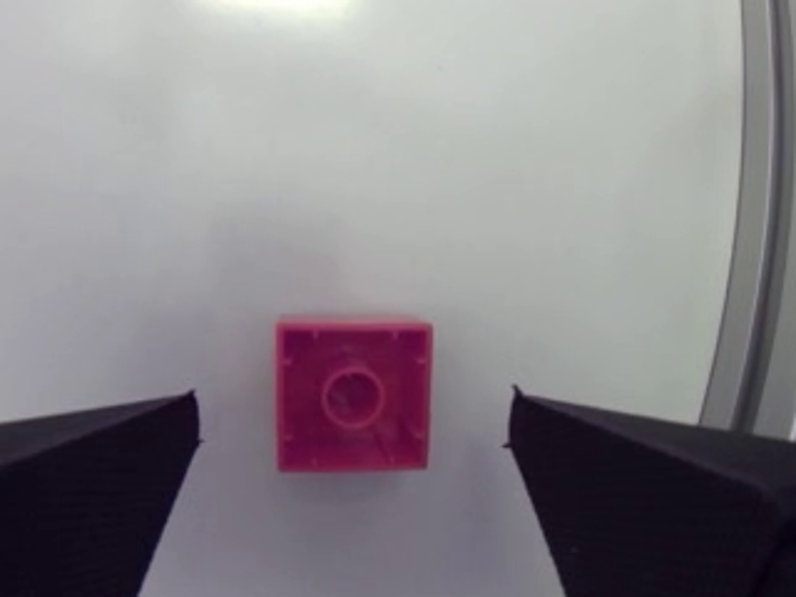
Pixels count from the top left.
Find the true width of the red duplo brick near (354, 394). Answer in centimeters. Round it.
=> 3 centimeters.
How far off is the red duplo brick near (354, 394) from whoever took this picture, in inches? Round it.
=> 5 inches.
